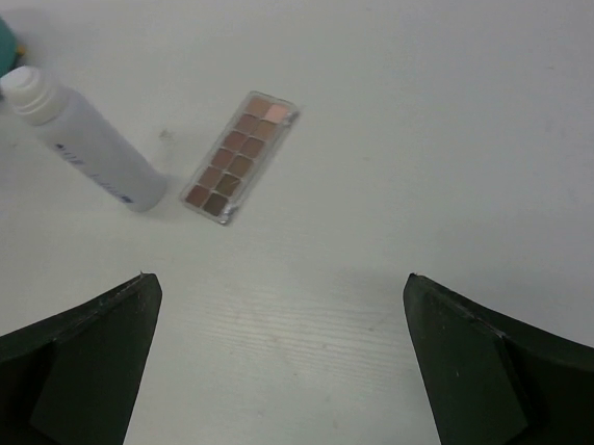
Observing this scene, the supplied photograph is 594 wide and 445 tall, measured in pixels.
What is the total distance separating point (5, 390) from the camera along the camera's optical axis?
0.065 m

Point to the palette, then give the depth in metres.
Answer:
(239, 157), 0.370 metres

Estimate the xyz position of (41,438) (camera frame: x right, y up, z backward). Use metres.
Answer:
(-0.049, -0.041, -0.075)

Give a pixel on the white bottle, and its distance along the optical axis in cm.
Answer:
(91, 150), 29.2 cm

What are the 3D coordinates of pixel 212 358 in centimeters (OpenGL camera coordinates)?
(-6.4, -10.3, -30.6)

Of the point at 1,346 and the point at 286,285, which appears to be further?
the point at 286,285

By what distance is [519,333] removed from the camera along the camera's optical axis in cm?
8.9

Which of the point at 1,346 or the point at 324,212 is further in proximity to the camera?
the point at 324,212

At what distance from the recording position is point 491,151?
0.328 m

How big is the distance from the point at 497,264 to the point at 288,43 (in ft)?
0.953

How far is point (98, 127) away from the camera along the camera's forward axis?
0.291 metres

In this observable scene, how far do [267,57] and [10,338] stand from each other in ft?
1.270

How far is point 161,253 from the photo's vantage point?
0.351 m

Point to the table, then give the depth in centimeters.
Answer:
(449, 103), 35.3 centimeters

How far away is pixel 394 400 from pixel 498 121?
0.232m

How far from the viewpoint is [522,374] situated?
0.251 feet

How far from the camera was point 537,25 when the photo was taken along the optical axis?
36.7cm

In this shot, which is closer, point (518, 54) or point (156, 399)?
point (156, 399)

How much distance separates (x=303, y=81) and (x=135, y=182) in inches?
7.21

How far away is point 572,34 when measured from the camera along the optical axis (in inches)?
13.99
